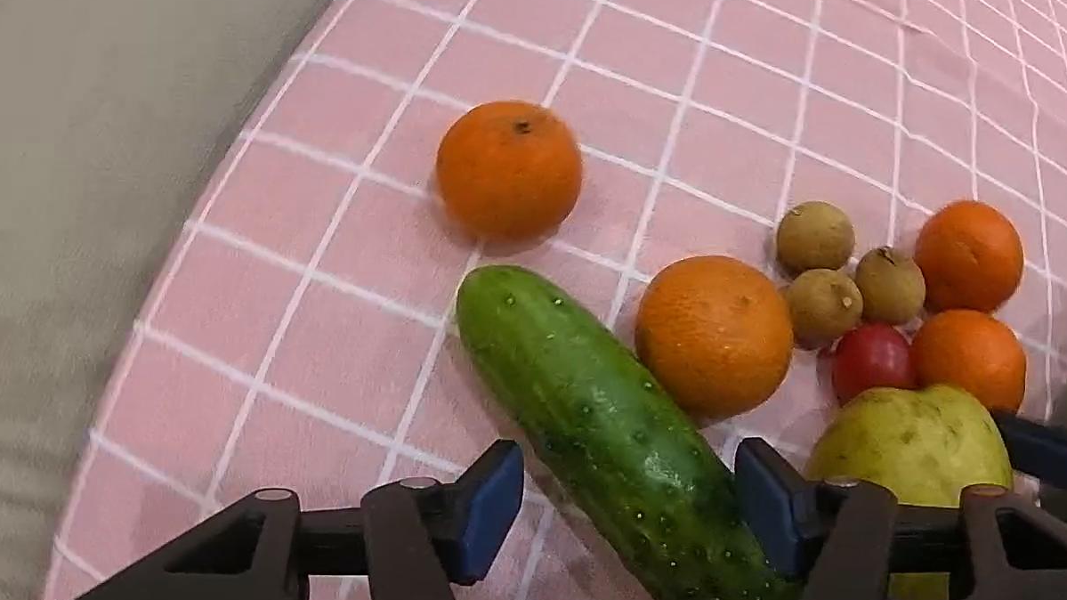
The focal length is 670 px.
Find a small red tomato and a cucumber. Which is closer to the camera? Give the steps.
Small red tomato: pixel (873, 354), depth ≈ 20.0 cm
Cucumber: pixel (591, 410), depth ≈ 15.6 cm
Comparison: 15.6 < 20.0
Answer: cucumber
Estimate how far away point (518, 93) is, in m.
0.23
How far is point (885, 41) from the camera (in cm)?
29.2
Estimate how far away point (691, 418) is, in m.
0.18
